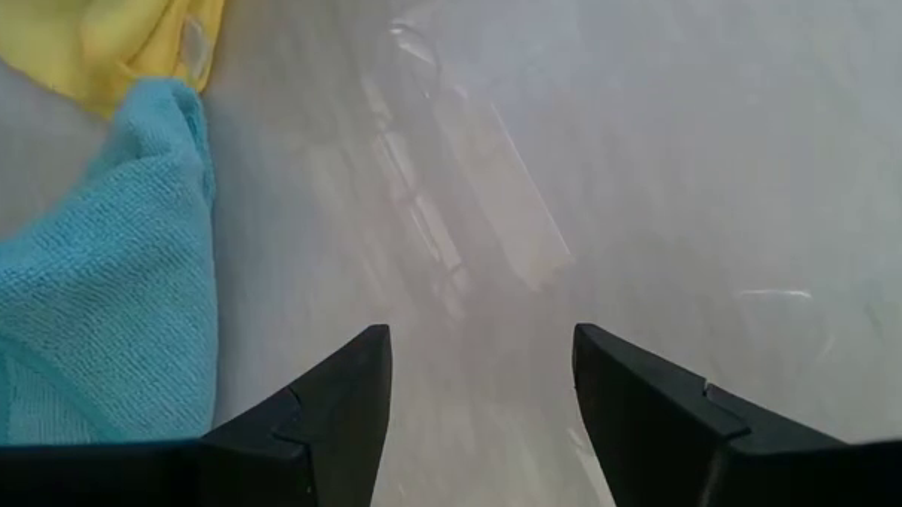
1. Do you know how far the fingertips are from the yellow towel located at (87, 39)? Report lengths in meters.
0.23 m
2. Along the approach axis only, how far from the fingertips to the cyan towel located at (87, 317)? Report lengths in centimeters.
5 cm
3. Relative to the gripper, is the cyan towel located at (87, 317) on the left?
yep
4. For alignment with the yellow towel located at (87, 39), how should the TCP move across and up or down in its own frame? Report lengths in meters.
0.17 m left / 0.07 m up
